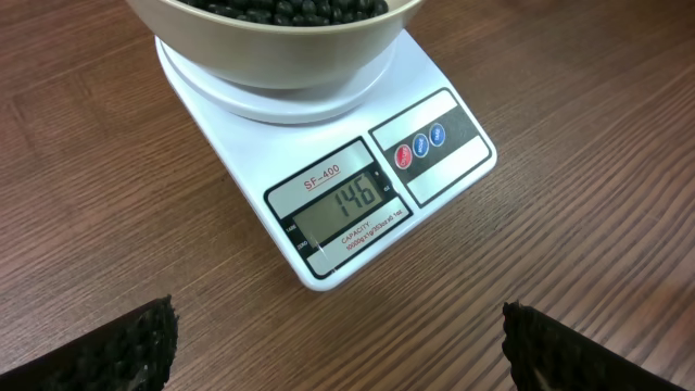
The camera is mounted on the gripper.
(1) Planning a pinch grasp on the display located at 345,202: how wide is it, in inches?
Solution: Approximately 0.8 inches.
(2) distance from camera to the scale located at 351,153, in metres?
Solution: Approximately 0.205 metres.
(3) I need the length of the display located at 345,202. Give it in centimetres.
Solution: Approximately 5.1 centimetres.
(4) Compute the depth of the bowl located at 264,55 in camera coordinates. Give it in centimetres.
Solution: Approximately 13.7 centimetres.
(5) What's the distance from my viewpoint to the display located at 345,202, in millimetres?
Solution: Approximately 198 millimetres.
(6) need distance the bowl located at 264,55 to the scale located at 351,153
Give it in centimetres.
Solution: Approximately 8.2 centimetres.
